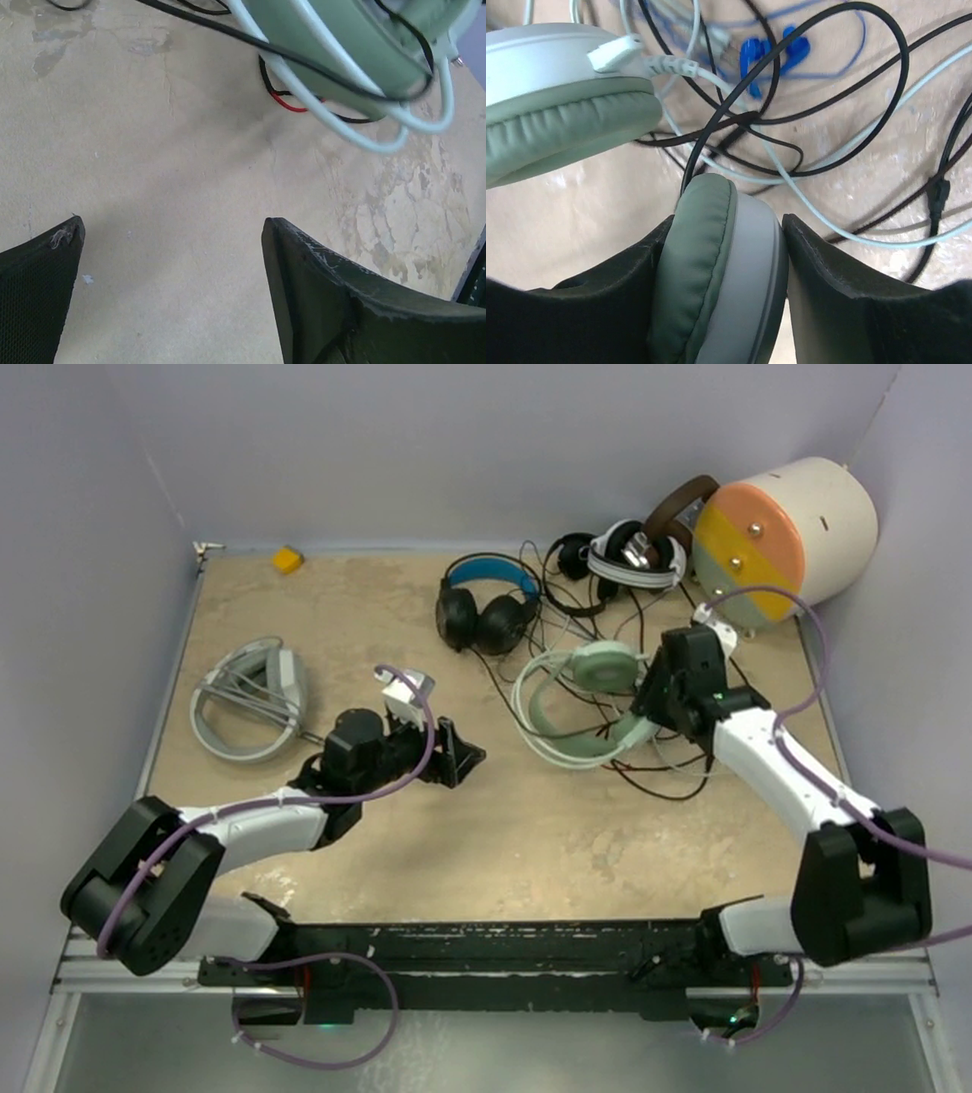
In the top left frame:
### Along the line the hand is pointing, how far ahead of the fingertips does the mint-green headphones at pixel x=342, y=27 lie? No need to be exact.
10 centimetres

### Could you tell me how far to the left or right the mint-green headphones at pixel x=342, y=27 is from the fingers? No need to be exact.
8 centimetres right

